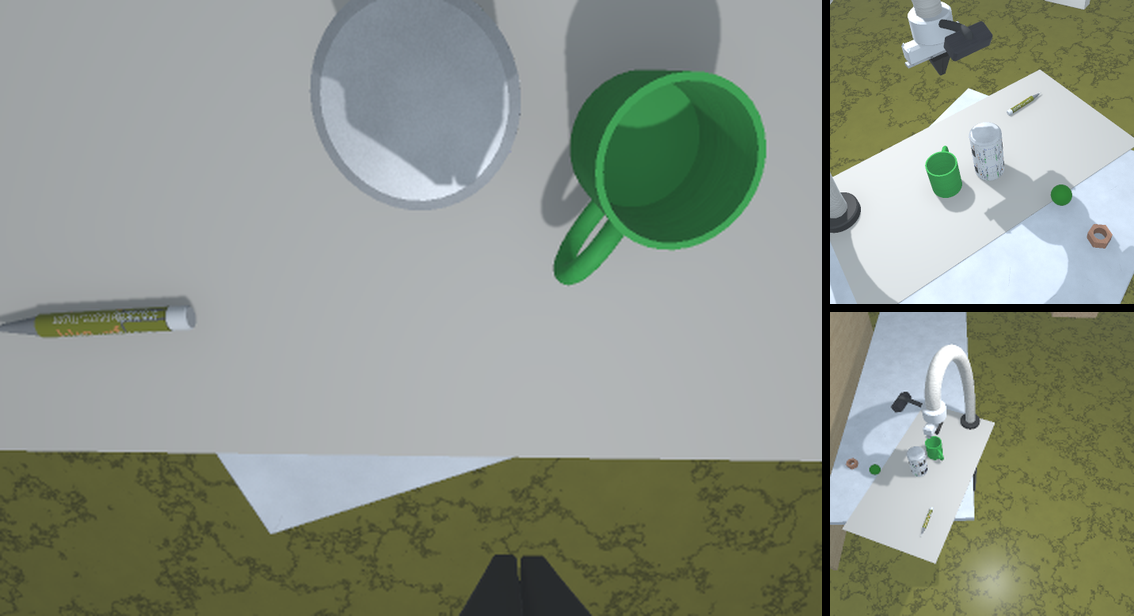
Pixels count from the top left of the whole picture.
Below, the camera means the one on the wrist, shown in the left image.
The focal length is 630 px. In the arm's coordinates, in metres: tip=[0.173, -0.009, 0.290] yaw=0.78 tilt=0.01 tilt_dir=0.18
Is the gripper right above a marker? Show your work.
Marker: at (103, 323)
Spot straight below the gripper: (492, 264)
Gap right in the picture ≈ -0.211 m
Gap up in the picture ≈ -0.034 m
Picture right, in the arm's axes = (cos(yaw), sin(yaw)) = (cos(0.78), sin(0.78)) = (0.711, 0.703)
Picture up, in the arm's axes = (-sin(yaw), cos(yaw)) = (-0.703, 0.711)
Move = gap right × picture right + gap up × picture up = -0.211 × (0.711, 0.703) + (-0.034) × (-0.703, 0.711) = (-0.126, -0.173) m
Goal = tip + move = (0.173, -0.009) + (-0.126, -0.173) = (0.047, -0.182) m
Distance to move = √((-0.126)² + (-0.173)²) = 0.214 m
Lined up (within 0.02 m)? 0.214 ≥ 0.02, so no
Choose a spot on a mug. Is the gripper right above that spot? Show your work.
Mug: at (661, 164)
Spot straight below the gripper: (492, 264)
Gap right in the picture ≈ 0.082 m
Gap up in the picture ≈ 0.053 m
Picture right, in the arm's axes = (cos(yaw), sin(yaw)) = (cos(0.78), sin(0.78)) = (0.711, 0.703)
Picture up, in the arm's axes = (-sin(yaw), cos(yaw)) = (-0.703, 0.711)
Move = gap right × picture right + gap up × picture up = 0.082 × (0.711, 0.703) + 0.053 × (-0.703, 0.711) = (0.021, 0.095) m
Goal = tip + move = (0.173, -0.009) + (0.021, 0.095) = (0.194, 0.086) m
Distance to move = √(0.021² + 0.095²) = 0.097 m
Lined up (within 0.02 m)? 0.097 ≥ 0.02, so no
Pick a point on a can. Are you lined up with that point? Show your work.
Can: at (415, 93)
Spot straight below the gripper: (492, 264)
Gap right in the picture ≈ -0.029 m
Gap up in the picture ≈ 0.088 m
Picture right, in the arm's axes = (cos(yaw), sin(yaw)) = (cos(0.78), sin(0.78)) = (0.711, 0.703)
Picture up, in the arm's axes = (-sin(yaw), cos(yaw)) = (-0.703, 0.711)
Move = gap right × picture right + gap up × picture up = -0.029 × (0.711, 0.703) + 0.088 × (-0.703, 0.711) = (-0.082, 0.042) m
Goal = tip + move = (0.173, -0.009) + (-0.082, 0.042) = (0.091, 0.033) m
Distance to move = √((-0.082)² + 0.042²) = 0.092 m
Lined up (within 0.02 m)? 0.092 ≥ 0.02, so no
